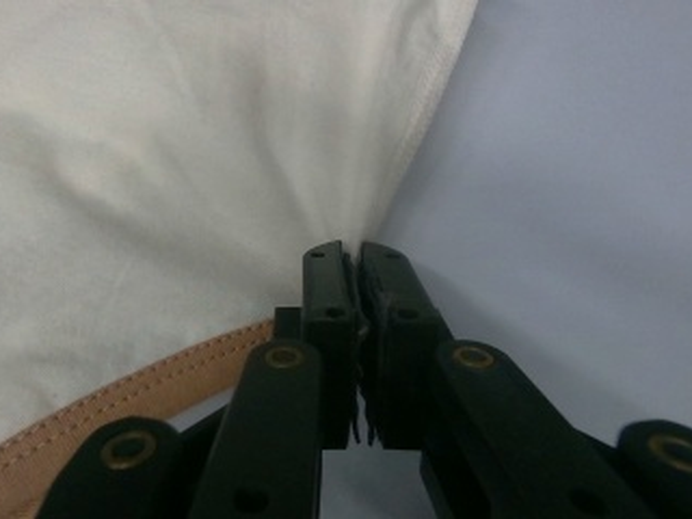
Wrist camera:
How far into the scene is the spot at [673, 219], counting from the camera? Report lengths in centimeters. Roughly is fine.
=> 12 cm
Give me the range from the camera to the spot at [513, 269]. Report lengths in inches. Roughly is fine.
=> 5 in
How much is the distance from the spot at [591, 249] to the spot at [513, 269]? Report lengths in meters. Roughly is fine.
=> 0.02 m
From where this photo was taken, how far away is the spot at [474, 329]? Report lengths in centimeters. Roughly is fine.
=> 11 cm
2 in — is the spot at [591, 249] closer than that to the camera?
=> no
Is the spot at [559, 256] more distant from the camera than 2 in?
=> yes
